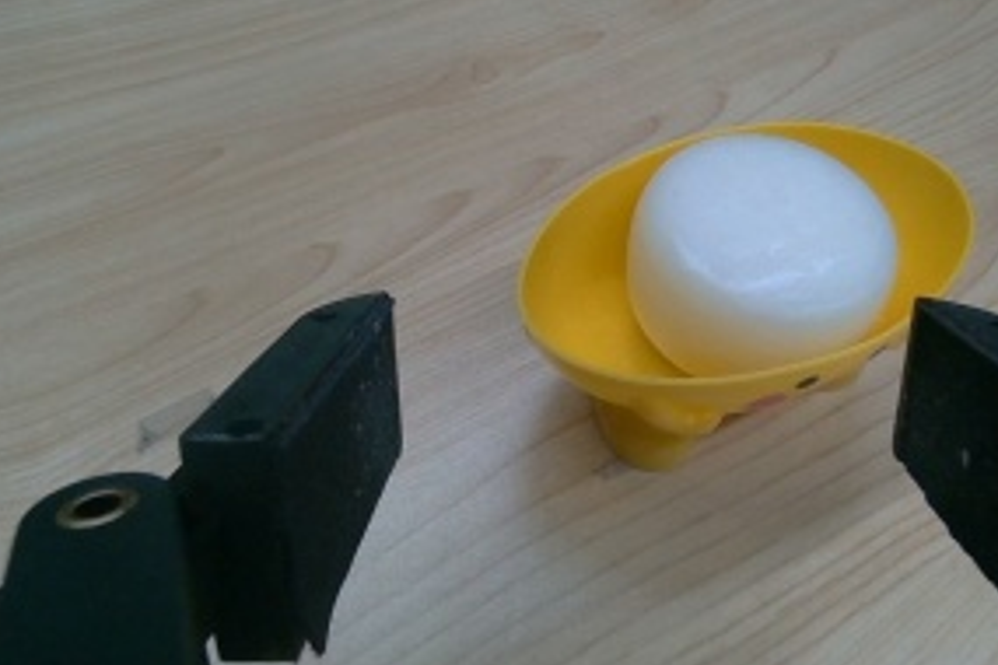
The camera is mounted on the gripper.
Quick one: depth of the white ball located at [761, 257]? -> About 17.5 cm.
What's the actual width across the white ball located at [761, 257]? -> About 6.4 cm.
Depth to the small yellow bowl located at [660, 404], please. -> About 17.2 cm.
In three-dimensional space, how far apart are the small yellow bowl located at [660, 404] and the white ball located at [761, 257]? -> About 4.1 cm.
